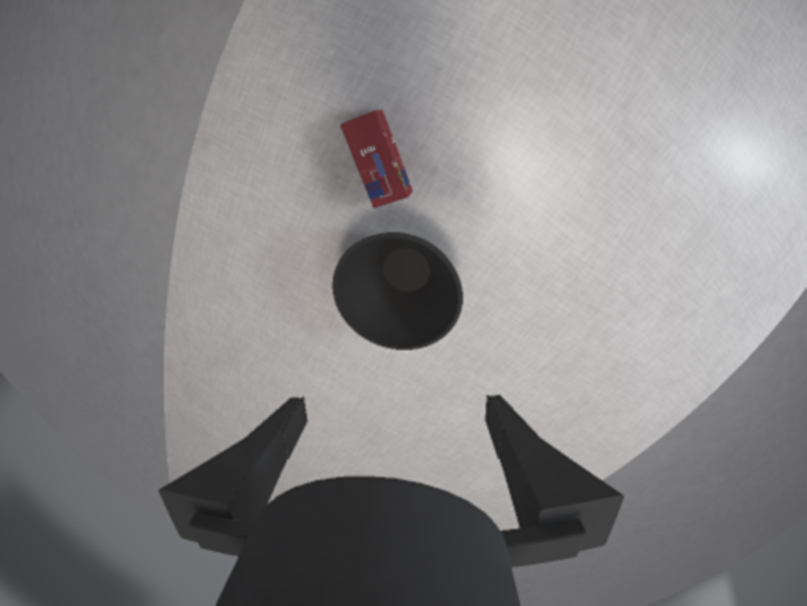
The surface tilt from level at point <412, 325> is 61 deg.
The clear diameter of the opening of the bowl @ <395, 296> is 10.1 cm.
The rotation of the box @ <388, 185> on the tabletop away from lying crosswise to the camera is 70 deg.
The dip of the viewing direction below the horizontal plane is 58 deg.
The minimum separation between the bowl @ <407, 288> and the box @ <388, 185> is 2.3 cm.
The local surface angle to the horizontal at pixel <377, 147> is 0 deg.
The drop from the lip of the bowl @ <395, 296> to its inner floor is 5.0 cm.
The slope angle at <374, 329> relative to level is 67 deg.
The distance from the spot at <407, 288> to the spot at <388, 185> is 10.5 cm.
